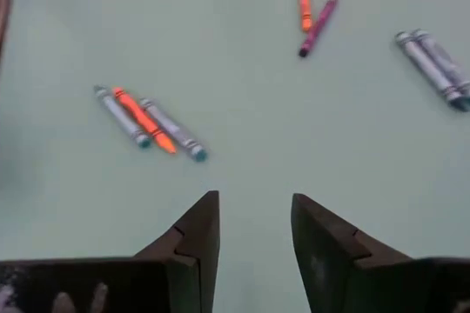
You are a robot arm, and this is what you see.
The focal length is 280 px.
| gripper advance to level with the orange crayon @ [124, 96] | 0.157m |
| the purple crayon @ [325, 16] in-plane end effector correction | 0.080m to the right, 0.089m up |
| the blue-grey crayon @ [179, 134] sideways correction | 0.052m to the left |
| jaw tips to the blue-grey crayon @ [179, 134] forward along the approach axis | 0.124m |
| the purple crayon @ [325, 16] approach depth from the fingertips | 0.207m |
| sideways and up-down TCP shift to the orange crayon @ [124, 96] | 0.106m to the left, 0.019m up |
